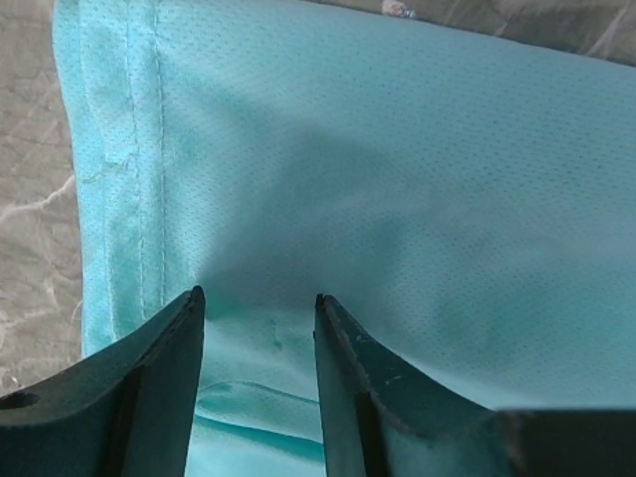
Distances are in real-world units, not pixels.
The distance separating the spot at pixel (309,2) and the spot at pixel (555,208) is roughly 7 centimeters.
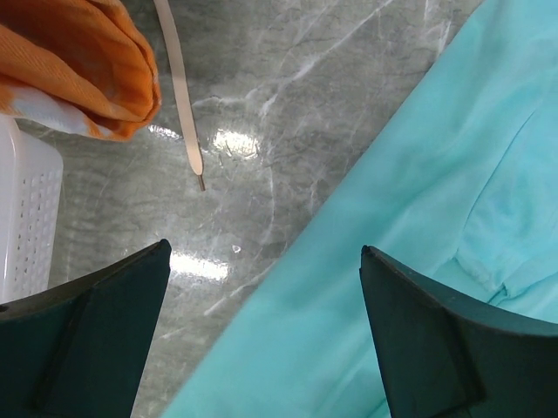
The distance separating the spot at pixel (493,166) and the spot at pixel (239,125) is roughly 20 centimeters.
